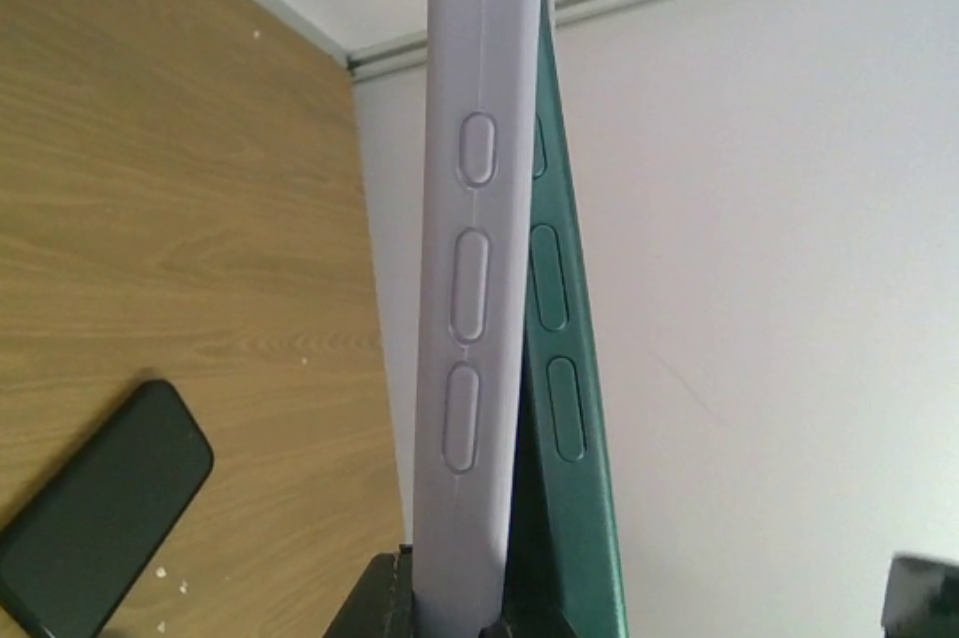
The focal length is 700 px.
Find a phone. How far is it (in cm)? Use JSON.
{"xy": [68, 559], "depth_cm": 34.6}
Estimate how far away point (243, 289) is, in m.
0.527
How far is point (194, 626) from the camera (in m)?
0.436
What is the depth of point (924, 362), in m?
0.631
